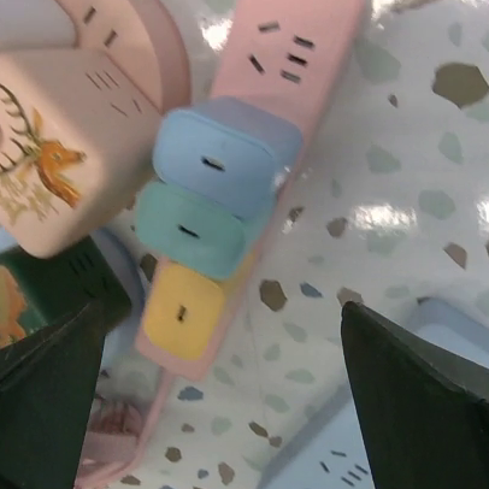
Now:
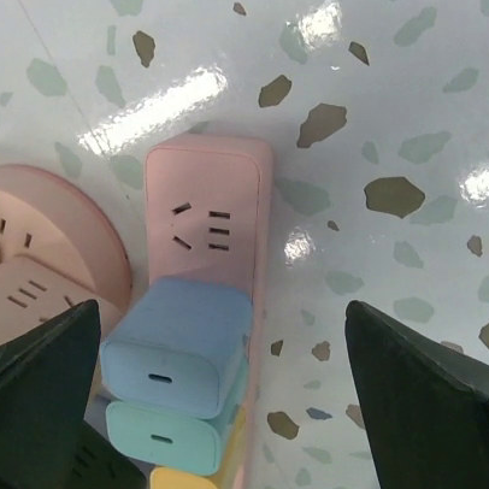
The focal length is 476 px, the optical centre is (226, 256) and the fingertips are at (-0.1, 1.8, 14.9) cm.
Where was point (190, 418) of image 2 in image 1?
[226, 214]
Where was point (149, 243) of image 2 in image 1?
[224, 59]
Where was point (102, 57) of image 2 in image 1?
out of view
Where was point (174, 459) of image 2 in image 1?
[191, 257]
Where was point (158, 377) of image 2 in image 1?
[210, 164]
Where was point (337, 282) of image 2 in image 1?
[376, 159]
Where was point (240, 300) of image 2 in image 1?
[295, 131]
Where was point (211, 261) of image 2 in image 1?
[277, 91]
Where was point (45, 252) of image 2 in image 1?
[123, 54]
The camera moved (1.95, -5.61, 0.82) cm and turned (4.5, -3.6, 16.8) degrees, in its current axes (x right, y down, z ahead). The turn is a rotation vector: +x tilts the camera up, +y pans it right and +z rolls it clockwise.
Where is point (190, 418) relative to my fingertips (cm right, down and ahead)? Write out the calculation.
Match in image 1: (226, 214)
Lens distortion: small
Without the rotation = (226, 214) rotated by (-4.5, 3.6, -16.8) degrees = (249, 248)
Shift in y = 248 - 418 = -170 px
Pixels from centre = 248 - 256 = -8 px
Depth = (focal length * move down - pixels from centre * move ahead) / shift = (476 * (-5.61) - (-8) * 0.82) / (-170) = (-2670.36 - (-6.56)) / (-170) = -2663.8 / (-170) = 15.7 cm
Right of the camera = (x - centre x) * depth / focal length = (190 - 226) * 15.7 / 476 = -1.2 cm
Down from the camera = (y - centre y) * depth / focal length = (418 - 256) * 15.7 / 476 = 5.3 cm
Offset = (right, down, depth) - fingertips = (-1.2, 5.3, 15.7) - (-0.1, 1.8, 14.9) = (-1.1, 3.5, 0.8) cm
Between the fingers? no
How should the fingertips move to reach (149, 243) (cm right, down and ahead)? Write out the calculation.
Match in image 1: (224, 59)
Lens distortion: small
Without the rotation = (224, 59) rotated by (-4.5, 3.6, -16.8) degrees = (203, 106)
Shift in y = 106 - 243 = -137 px
Pixels from centre = 106 - 256 = -150 px
Depth = (focal length * move down - pixels from centre * move ahead) / shift = (476 * (-5.61) - (-150) * 0.82) / (-137) = (-2670.36 - (-123)) / (-137) = -2547.36 / (-137) = 18.6 cm
Right of the camera = (x - centre x) * depth / focal length = (149 - 226) * 18.6 / 476 = -3.0 cm
Down from the camera = (y - centre y) * depth / focal length = (243 - 256) * 18.6 / 476 = -0.5 cm
Offset = (right, down, depth) - fingertips = (-3.0, -0.5, 18.6) - (-0.1, 1.8, 14.9) = (-2.9, -2.3, 3.7) cm
Between the fingers? no
